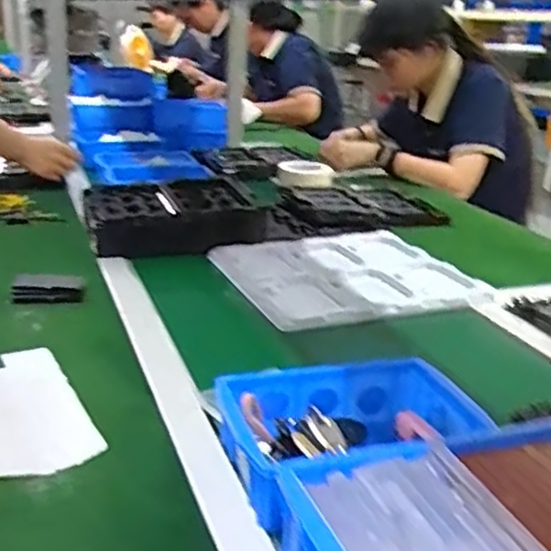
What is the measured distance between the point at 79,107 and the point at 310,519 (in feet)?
5.693

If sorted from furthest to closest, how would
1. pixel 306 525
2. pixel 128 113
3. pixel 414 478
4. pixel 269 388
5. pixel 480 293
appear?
pixel 128 113
pixel 480 293
pixel 269 388
pixel 414 478
pixel 306 525

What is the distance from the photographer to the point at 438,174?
5.352 ft

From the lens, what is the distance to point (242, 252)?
113.1 centimetres

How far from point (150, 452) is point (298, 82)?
2166 millimetres

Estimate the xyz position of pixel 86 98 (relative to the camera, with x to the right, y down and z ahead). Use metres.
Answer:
(-0.551, -0.516, 2.007)

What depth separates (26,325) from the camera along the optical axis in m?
0.810

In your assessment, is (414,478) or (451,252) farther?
(451,252)

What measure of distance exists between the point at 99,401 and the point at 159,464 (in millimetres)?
129

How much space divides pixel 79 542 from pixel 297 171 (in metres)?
1.167

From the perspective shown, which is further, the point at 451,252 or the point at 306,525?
the point at 451,252

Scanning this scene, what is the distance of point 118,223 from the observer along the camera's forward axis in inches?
42.53

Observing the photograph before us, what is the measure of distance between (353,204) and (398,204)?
8.9cm

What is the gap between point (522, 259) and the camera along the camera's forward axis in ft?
3.904

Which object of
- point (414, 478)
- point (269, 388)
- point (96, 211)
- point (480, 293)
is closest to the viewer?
point (414, 478)

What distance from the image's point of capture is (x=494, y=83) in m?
1.678

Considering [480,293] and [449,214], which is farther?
[449,214]

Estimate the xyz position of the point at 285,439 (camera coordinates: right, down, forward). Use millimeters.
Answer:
(8, 133, 567)

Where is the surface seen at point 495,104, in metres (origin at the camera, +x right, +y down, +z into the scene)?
(0.507, -0.396, 1.658)

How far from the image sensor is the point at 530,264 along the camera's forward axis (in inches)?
46.49

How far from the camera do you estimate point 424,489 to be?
439mm

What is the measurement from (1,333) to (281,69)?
1.934 meters

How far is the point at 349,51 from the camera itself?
5.252 ft
